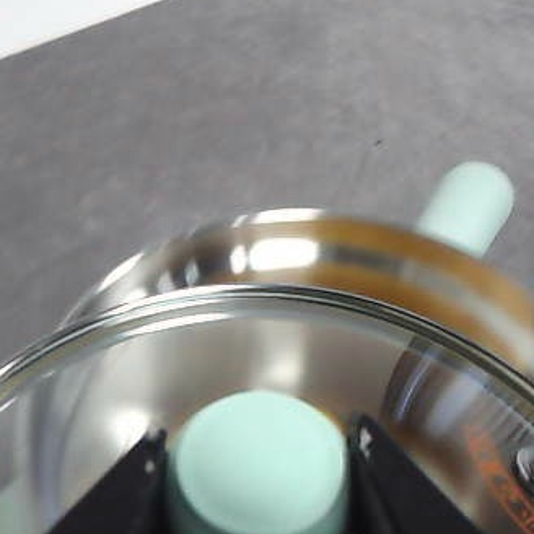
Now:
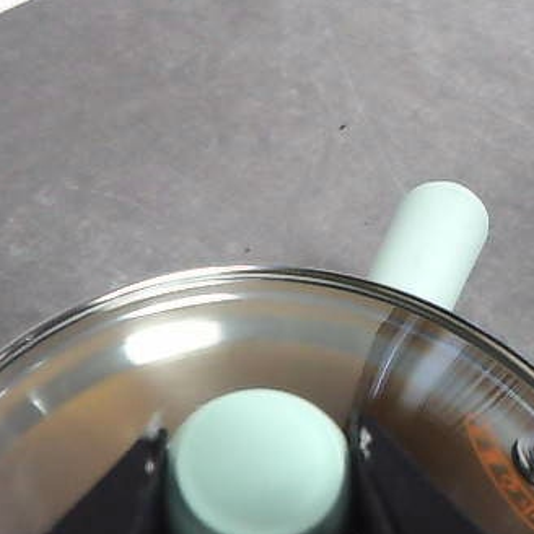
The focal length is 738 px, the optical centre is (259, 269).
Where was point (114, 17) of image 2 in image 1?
[179, 39]
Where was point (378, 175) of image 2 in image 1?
[408, 183]
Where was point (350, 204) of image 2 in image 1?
[383, 205]
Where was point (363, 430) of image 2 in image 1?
on the gripper
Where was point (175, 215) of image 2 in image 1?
[229, 204]
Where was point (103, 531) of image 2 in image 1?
on the gripper
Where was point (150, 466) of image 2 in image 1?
on the gripper
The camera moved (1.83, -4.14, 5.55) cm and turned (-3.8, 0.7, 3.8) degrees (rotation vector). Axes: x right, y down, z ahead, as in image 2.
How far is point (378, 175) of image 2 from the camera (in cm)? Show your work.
Match in image 1: (408, 183)
Lens distortion: small
Without the rotation = (408, 183) rotated by (3.8, -0.7, -3.8) degrees = (392, 124)
Disparity in y = 124 - 175 = -51 px
Pixels from centre = 124 - 269 = -145 px
Depth = (focal length * move down - pixels from centre * move ahead) / disparity = (738 * (-4.14) - (-145) * 5.55) / (-51) = (-3055.32 - (-804.75)) / (-51) = -2250.57 / (-51) = 44.1 cm
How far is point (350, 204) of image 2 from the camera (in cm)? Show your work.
Match in image 1: (383, 205)
Lens distortion: small
Without the rotation = (383, 205) rotated by (3.8, -0.7, -3.8) degrees = (369, 148)
Disparity in y = 148 - 204 = -56 px
Pixels from centre = 148 - 269 = -121 px
Depth = (focal length * move down - pixels from centre * move ahead) / disparity = (738 * (-4.14) - (-121) * 5.55) / (-56) = (-3055.32 - (-671.55)) / (-56) = -2383.77 / (-56) = 42.6 cm
